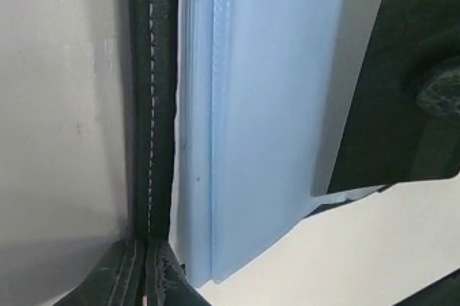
1. how far do the fingers have to go forward to get to the dark credit card at (x=442, y=48)
Measure in centimetres.
4.6 centimetres
2. How far is the dark credit card at (x=442, y=48) displaced sideways from the gripper fingers, in centimetres?
right 8.4 centimetres
